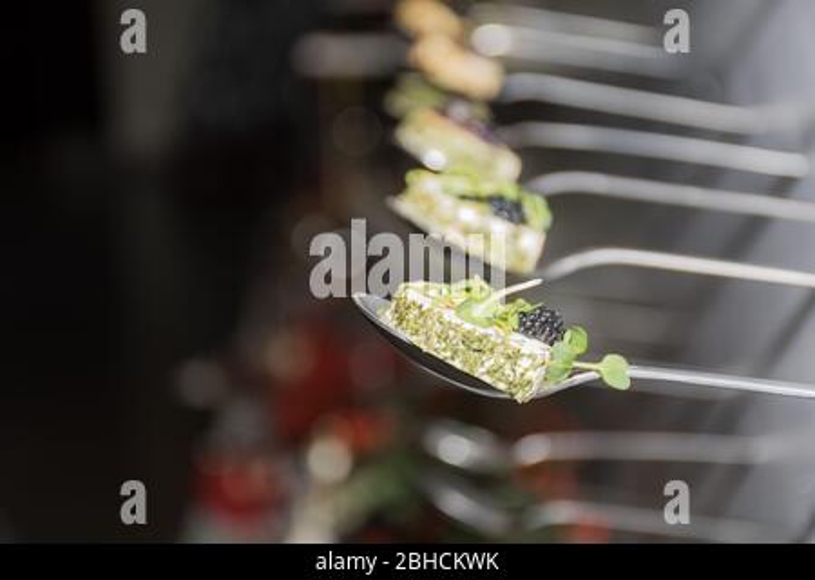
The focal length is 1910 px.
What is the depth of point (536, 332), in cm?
50.6
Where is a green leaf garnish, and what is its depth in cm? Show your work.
Position in the image: (495, 307)
Edge pixels: (459, 316), (540, 281)
Span in the image = √((540 − 459)² + (316 − 281)²) = 88 px
Real span ≈ 2.4 cm
Depth = focal length × real span ÷ span in the image = 1910 × 2.4 ÷ 88 = 52.1 cm
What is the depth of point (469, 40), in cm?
71.3
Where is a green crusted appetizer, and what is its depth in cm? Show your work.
Position in the image: (495, 336)
Edge pixels: (392, 301), (629, 381)
Span in the image = √((629 − 392)² + (381 − 301)²) = 250 px
Real span ≈ 6.6 cm
Depth = focal length × real span ÷ span in the image = 1910 × 6.6 ÷ 250 = 50.4 cm
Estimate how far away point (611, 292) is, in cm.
70.1
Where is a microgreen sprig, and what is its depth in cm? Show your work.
Position in the image: (571, 361)
Edge pixels: (551, 352), (629, 377)
Span in the image = √((629 − 551)² + (377 − 352)²) = 82 px
Real span ≈ 2.2 cm
Depth = focal length × real span ÷ span in the image = 1910 × 2.2 ÷ 82 = 51.2 cm
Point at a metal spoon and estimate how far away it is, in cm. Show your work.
Position in the image: (594, 448)
Edge pixels: (421, 441), (794, 448)
Span in the image = √((794 − 421)² + (448 − 441)²) = 373 px
Real span ≈ 14.1 cm
Depth = focal length × real span ÷ span in the image = 1910 × 14.1 ÷ 373 = 72.2 cm
